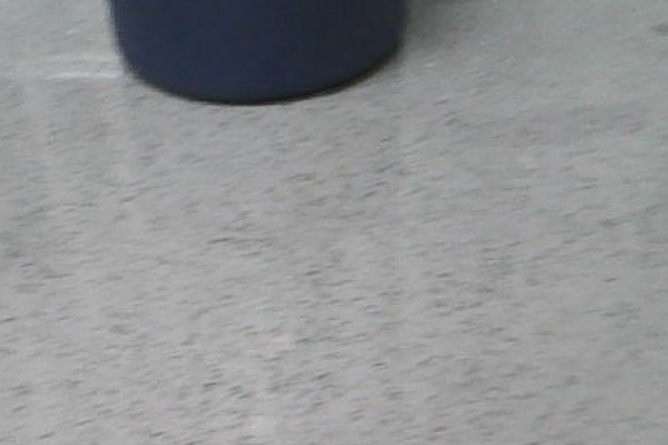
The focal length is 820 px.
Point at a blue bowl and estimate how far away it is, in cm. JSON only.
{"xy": [232, 32], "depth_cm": 37.6}
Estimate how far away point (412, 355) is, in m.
0.278
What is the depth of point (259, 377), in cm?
27.6
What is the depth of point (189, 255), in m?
0.324
